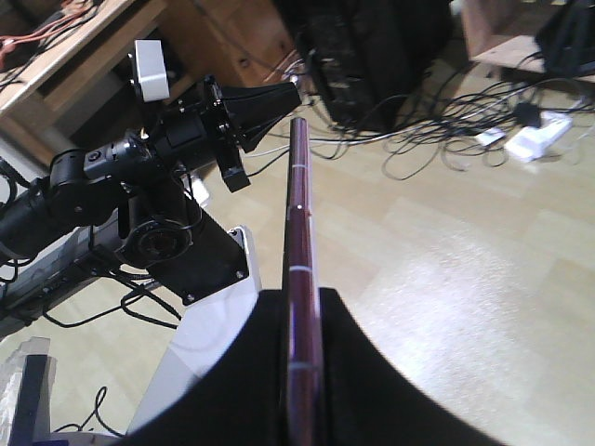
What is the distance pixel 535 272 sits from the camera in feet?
3.915

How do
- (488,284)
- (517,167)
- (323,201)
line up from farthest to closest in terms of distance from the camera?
1. (323,201)
2. (517,167)
3. (488,284)

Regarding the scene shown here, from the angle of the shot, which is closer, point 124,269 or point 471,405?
point 124,269

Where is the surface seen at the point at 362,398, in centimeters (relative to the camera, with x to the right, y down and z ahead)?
(0.9, 2.9, 7.1)

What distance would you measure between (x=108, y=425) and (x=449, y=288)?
1068mm

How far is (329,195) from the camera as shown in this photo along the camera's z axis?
1611 millimetres

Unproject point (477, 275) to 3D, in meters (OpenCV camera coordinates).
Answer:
(0.474, 0.183, 1.244)

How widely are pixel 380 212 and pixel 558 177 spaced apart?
51.0 centimetres

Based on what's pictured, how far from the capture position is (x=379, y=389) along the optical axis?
7.4cm

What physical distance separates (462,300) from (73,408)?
1.222m

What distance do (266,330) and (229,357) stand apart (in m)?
0.011

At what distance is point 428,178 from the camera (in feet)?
4.918

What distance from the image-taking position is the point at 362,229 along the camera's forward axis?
1474mm

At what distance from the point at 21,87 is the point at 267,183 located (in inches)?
33.28

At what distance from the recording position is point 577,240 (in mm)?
1205

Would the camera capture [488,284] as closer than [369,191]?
Yes

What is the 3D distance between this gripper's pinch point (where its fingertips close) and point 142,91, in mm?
317

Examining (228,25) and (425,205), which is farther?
(228,25)

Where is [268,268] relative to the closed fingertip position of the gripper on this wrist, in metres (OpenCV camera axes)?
(-0.103, 0.170, 1.396)

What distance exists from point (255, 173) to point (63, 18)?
84.5 centimetres

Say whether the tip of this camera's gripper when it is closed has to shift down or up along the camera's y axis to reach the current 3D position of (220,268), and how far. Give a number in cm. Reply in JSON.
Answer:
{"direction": "down", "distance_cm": 4.6}

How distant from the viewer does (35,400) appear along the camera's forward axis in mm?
488

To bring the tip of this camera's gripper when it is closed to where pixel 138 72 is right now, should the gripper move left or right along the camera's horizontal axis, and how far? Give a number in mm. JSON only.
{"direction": "left", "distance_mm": 130}

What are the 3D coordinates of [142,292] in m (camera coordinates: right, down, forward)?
(-0.204, 0.111, 0.603)

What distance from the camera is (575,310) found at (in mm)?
1107

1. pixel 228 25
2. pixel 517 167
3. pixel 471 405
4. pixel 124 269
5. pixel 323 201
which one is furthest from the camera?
pixel 228 25

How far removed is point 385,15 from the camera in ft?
4.941
